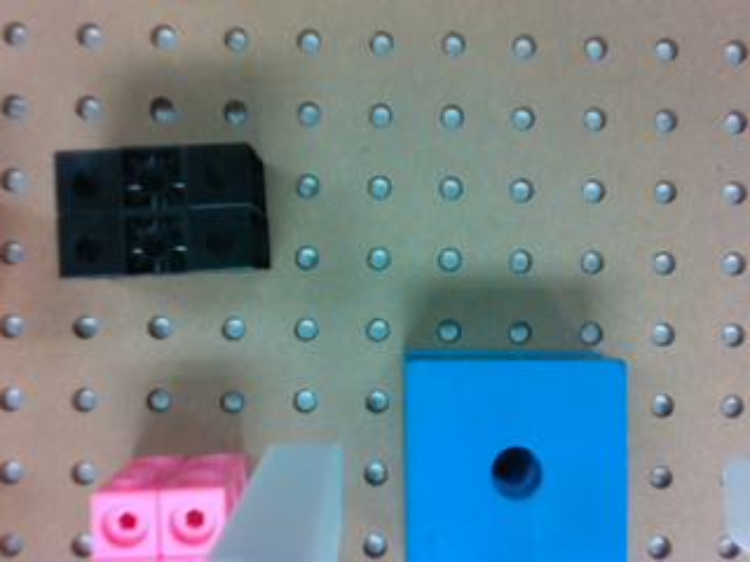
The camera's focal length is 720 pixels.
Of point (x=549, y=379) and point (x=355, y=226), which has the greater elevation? point (x=549, y=379)
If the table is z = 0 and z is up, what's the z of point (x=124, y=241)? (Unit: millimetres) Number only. 37
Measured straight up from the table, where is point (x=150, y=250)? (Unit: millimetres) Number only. 35
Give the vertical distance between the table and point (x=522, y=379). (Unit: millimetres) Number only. 30
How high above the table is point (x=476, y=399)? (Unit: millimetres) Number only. 30
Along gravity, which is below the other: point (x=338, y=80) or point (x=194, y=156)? point (x=338, y=80)
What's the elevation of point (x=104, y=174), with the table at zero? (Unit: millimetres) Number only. 37
